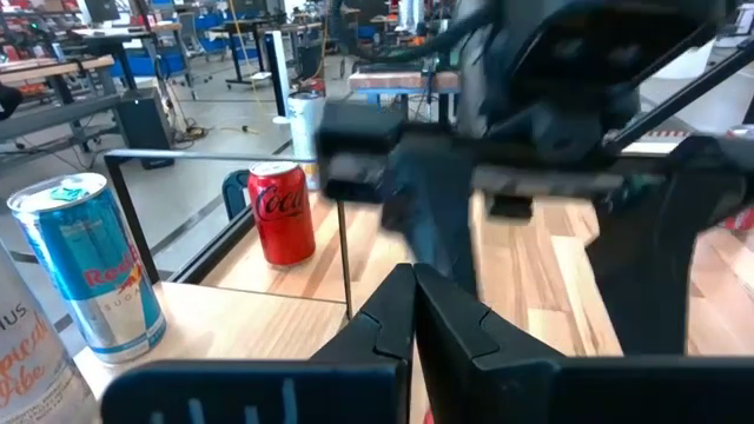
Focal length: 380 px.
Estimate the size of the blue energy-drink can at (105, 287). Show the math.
Physical size ≈ 14.1 cm
Edge pixels: (51, 179), (139, 355)
Size in pixels = √((139 - 51)² + (355 - 179)²) = 197 px
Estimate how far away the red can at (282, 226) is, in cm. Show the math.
Physical size ≈ 12.1 cm
Edge pixels: (274, 163), (288, 263)
Size in pixels = √((288 - 274)² + (263 - 163)²) = 101 px
Distance from the camera = focal length · physical size / size in pixels = 380 · 12.1 / 101 = 45.5 cm
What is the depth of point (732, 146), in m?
0.132
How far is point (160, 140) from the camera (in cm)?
327.3
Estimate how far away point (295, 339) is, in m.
0.304
